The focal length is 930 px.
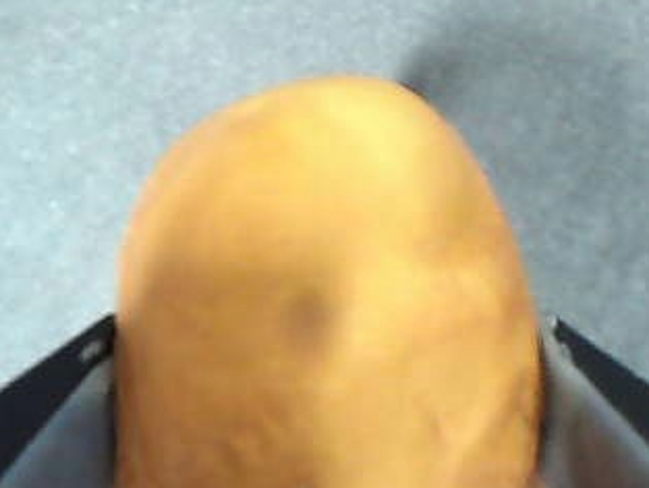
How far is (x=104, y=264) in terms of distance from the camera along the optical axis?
0.724ft

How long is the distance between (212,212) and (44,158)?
0.402 ft

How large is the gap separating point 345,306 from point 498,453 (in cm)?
2.5

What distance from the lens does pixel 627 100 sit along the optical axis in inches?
7.77

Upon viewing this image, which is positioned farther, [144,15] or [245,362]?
[144,15]

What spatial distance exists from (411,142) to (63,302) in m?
0.130

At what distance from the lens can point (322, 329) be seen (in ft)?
0.337

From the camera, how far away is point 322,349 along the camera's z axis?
102 millimetres

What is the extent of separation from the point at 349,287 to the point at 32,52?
0.475ft

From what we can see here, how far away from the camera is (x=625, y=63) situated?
0.646ft

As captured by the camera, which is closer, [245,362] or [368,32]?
[245,362]

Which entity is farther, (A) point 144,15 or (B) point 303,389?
(A) point 144,15

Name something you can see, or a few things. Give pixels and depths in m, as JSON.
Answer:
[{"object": "potato", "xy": [324, 351], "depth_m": 0.102}]

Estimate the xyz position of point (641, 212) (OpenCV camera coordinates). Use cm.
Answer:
(6.7, -0.7, 19.9)

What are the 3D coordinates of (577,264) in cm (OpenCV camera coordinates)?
(5.4, 0.4, 20.2)

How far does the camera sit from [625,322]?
201 millimetres

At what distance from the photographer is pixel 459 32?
7.96 inches

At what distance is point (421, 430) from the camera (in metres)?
0.102
